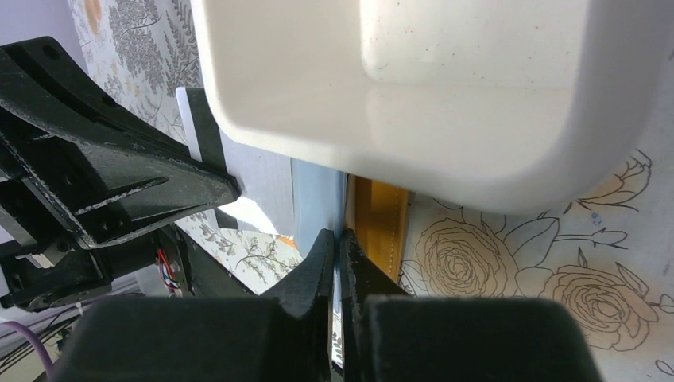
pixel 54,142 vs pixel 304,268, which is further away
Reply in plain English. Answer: Pixel 54,142 is deeper.
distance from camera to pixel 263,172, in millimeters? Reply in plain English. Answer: Close to 177 mm.
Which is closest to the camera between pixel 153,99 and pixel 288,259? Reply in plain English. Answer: Pixel 288,259 is in front.
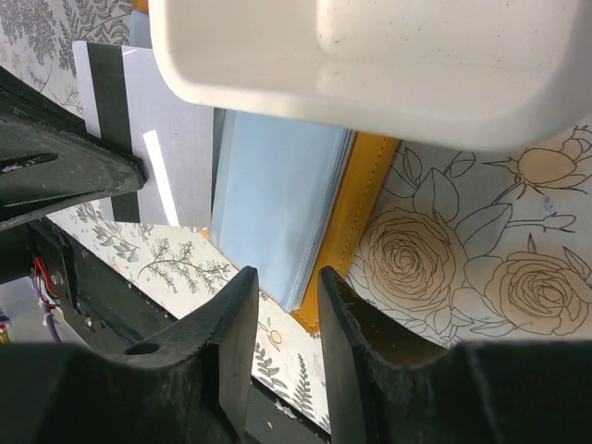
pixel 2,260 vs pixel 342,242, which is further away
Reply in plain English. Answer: Pixel 2,260 is deeper.
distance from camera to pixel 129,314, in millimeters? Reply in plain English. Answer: Close to 321 mm.
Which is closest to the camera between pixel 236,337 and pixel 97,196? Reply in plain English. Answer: Pixel 236,337 is in front.
